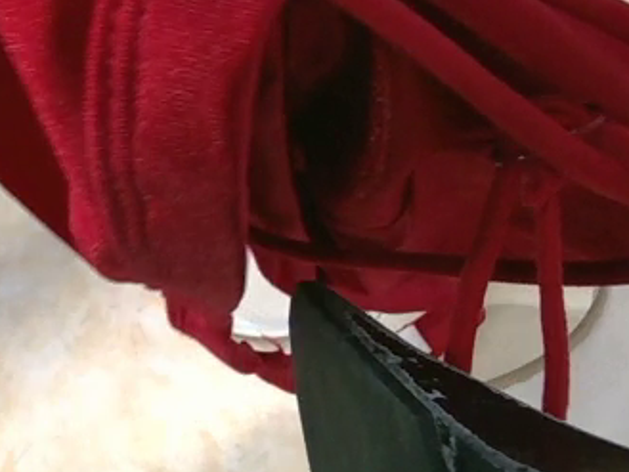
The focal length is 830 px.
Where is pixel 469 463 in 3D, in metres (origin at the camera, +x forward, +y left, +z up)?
(0.080, -0.013, -0.020)

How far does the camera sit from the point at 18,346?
0.565 m

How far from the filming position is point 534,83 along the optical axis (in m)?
0.151

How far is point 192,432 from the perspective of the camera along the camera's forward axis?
0.496 m

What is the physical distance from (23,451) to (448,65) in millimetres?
482

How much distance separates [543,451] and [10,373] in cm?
53.4

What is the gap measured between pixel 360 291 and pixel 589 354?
0.155 metres

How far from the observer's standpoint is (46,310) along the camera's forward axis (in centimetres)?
57.0

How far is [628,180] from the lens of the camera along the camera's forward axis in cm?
15.0

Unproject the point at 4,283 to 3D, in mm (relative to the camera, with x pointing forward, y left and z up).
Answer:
(593, 231, -37)

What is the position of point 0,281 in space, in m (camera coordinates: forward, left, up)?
(0.596, 0.235, -0.036)

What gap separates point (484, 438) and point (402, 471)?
13 mm

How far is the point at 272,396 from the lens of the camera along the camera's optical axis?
48.9cm

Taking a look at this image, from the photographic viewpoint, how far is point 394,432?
97mm

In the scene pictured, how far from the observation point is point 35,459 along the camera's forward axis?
1.717 ft

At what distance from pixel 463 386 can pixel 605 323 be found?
22.5 cm

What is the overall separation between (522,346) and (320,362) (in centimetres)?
19.2

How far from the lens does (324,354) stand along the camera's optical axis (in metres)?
0.127
